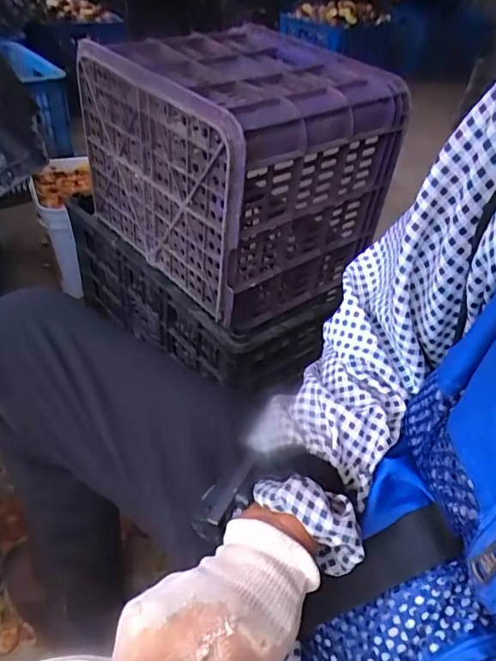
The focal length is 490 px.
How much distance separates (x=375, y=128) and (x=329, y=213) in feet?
0.406

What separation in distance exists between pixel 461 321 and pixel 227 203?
1.042ft

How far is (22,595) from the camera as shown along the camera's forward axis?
1.969 feet

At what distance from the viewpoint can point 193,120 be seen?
0.533 metres

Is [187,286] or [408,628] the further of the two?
[187,286]

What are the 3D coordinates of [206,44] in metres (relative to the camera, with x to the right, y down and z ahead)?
(-0.065, -0.445, 0.759)

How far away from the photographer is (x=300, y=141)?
0.567m

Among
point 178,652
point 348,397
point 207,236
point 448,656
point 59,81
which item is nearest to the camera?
point 178,652

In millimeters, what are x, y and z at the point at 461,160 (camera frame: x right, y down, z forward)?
(117, -93, 268)

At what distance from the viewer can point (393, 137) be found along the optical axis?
67.1 cm

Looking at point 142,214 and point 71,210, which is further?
point 71,210

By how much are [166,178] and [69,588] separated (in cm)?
48.2

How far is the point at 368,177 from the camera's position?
703 mm

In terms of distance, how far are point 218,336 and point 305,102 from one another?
31.2cm

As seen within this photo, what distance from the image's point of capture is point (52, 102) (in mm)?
1248

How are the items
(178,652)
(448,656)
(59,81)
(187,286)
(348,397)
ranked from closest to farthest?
1. (178,652)
2. (448,656)
3. (348,397)
4. (187,286)
5. (59,81)

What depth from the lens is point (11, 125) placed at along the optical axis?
67.5 centimetres

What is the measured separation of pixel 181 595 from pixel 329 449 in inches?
4.86

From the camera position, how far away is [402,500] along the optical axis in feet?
0.994

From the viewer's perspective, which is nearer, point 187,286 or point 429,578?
point 429,578

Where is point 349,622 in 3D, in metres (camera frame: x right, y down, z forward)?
(0.061, 0.174, 0.291)

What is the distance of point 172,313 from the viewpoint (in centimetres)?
75.0

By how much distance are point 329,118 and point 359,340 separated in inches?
14.05
